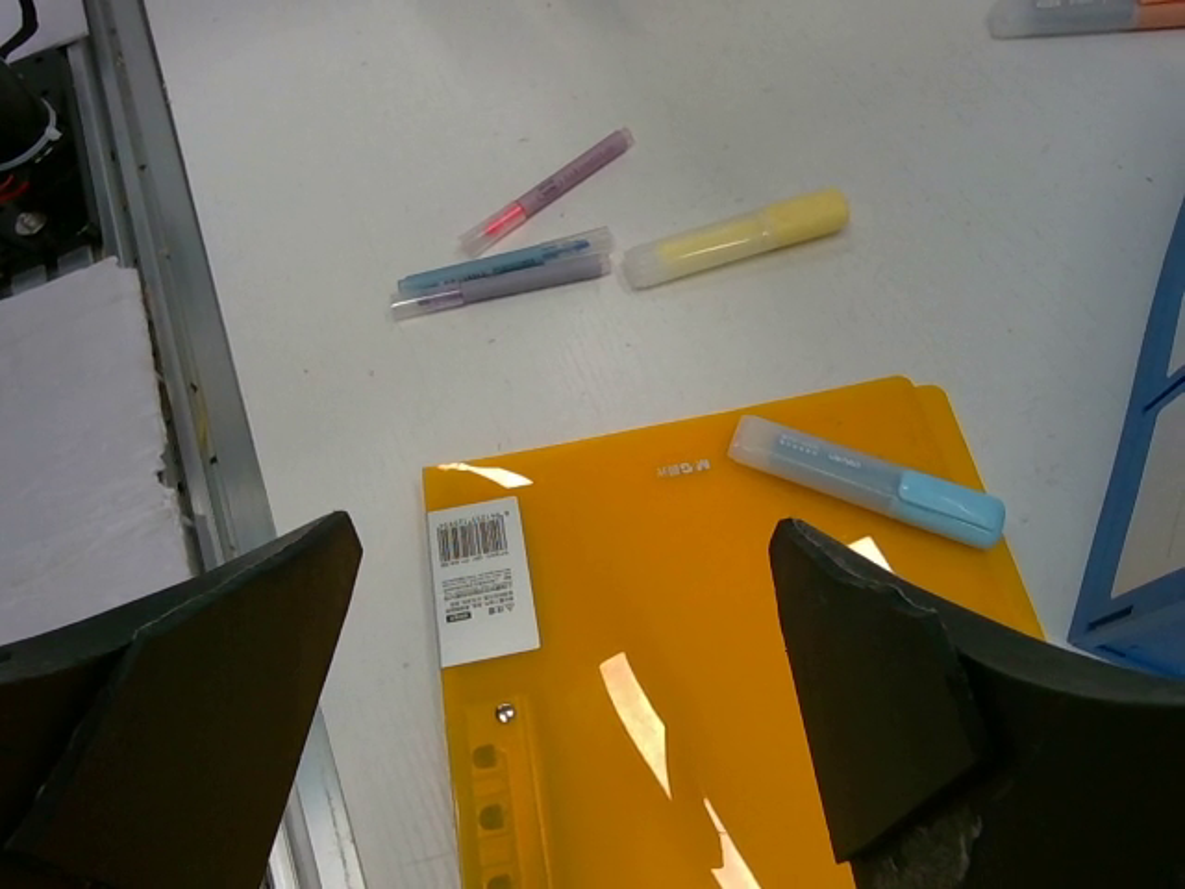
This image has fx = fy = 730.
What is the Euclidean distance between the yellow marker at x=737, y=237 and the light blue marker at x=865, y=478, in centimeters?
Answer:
It's about 14.6 centimeters.
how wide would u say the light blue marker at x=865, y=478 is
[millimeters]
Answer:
22 millimeters wide.
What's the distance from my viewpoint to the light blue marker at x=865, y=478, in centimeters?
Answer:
Looks like 31.0 centimeters.
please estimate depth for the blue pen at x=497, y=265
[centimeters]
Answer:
Its depth is about 39.3 centimeters.
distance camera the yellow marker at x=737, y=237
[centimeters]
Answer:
37.7 centimeters.
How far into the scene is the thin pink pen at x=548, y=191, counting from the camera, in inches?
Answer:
The thin pink pen at x=548, y=191 sits about 16.3 inches away.
